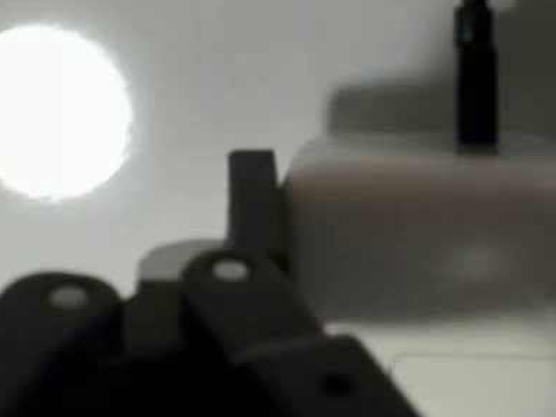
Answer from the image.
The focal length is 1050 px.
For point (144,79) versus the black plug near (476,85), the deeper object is point (144,79).
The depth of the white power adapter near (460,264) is 5.9 inches.
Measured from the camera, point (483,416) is 6.1 inches away.
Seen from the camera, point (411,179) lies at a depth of 5.9 inches.
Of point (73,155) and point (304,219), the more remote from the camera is point (73,155).
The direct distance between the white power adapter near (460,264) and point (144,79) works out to 2.7 inches.
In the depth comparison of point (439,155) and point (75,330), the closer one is point (75,330).
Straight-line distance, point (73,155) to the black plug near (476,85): 3.1 inches.
